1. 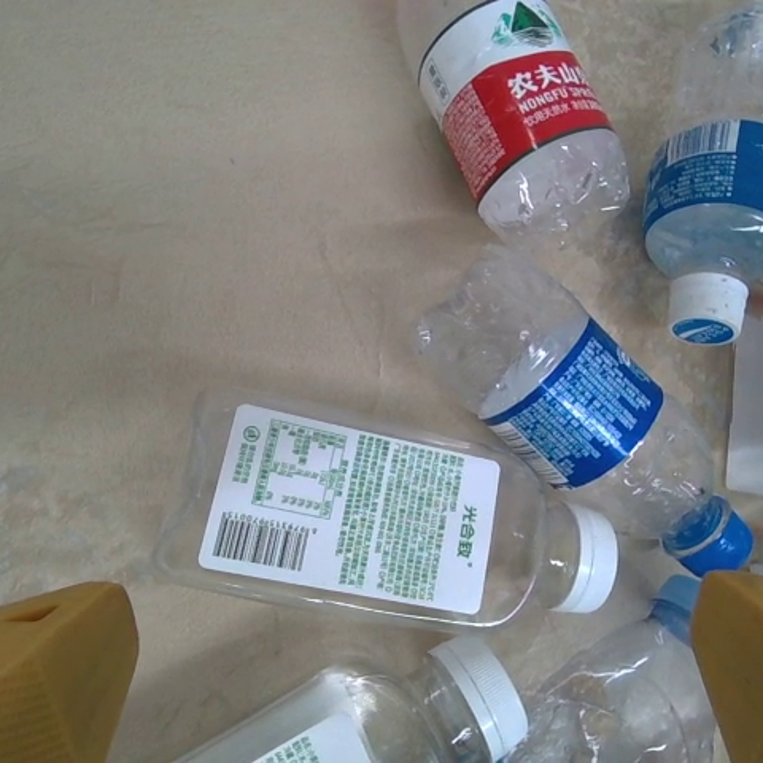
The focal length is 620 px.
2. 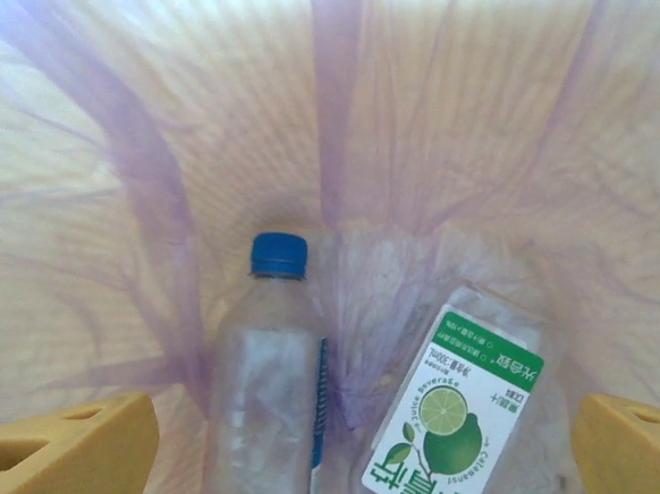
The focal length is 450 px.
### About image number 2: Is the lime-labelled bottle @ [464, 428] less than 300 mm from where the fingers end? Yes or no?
yes

